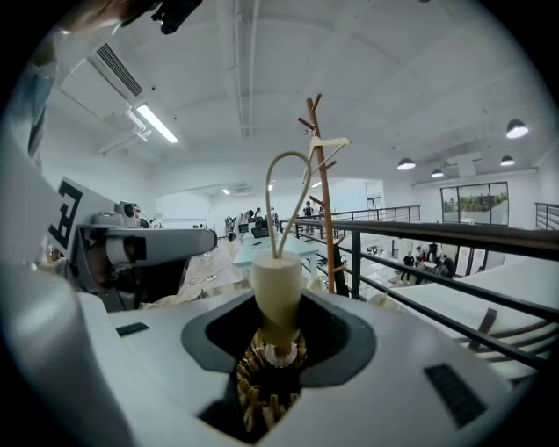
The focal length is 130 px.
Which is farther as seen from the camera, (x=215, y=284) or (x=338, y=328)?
(x=215, y=284)

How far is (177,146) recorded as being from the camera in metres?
2.749

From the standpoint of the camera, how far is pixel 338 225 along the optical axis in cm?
101.2

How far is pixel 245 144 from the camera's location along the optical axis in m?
3.111

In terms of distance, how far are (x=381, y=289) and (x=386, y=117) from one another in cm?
409.1

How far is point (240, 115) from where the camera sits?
7.528 ft

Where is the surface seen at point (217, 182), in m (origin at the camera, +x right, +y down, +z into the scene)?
(-1.596, -1.062, 3.142)

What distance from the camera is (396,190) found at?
13.169 ft

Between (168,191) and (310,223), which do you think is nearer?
(310,223)

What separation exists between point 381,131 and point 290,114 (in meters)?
2.730

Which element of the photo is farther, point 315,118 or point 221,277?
point 221,277

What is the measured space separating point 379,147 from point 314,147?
186.63 inches

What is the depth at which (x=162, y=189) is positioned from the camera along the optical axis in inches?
114.65

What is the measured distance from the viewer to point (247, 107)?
6.960 ft

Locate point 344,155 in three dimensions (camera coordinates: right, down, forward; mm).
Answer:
(1861, -1961, 3339)

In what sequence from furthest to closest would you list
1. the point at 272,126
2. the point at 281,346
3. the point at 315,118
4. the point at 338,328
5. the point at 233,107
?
the point at 272,126
the point at 233,107
the point at 315,118
the point at 281,346
the point at 338,328

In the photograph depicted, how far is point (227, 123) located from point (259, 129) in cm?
80.5

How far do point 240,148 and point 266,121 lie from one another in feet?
3.155

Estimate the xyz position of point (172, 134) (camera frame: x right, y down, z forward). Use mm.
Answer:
(-1959, -1621, 1758)

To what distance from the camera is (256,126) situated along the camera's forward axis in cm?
271.7

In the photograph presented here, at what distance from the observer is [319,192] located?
499.0cm

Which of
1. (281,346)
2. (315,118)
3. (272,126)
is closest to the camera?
(281,346)

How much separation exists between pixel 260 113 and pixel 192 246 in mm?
3360
